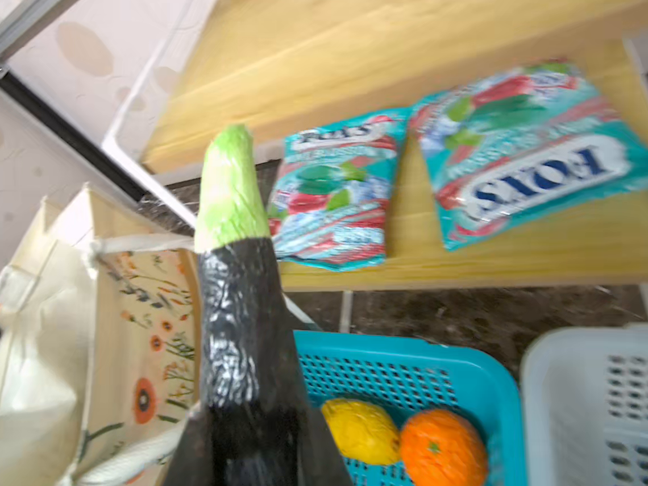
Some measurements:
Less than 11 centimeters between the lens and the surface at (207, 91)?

no

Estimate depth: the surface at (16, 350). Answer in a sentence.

Judging by eye, the surface at (16, 350) is 36.1 centimeters from the camera.

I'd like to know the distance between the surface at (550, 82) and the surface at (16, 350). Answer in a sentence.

The estimated distance from the surface at (16, 350) to the surface at (550, 82) is 54.2 centimeters.

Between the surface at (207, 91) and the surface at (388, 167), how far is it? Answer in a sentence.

The distance from the surface at (388, 167) to the surface at (207, 91) is 17.3 centimeters.

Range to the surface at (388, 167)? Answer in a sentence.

The estimated depth of the surface at (388, 167) from the camera is 34.7 centimeters.

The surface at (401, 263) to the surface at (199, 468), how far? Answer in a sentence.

The distance of the surface at (401, 263) from the surface at (199, 468) is about 26.1 centimeters.

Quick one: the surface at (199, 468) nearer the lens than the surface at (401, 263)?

yes

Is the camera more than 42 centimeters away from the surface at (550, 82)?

no

